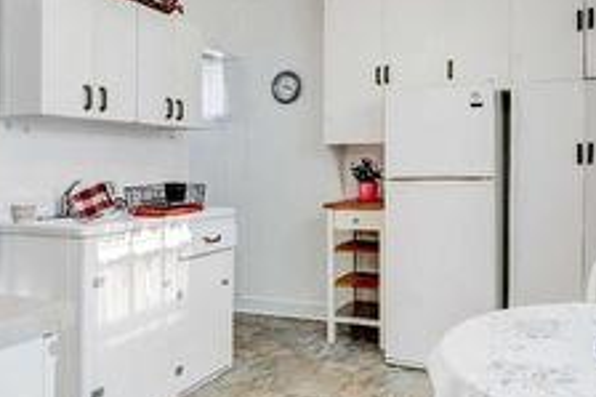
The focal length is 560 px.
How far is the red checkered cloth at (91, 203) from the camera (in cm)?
286.4
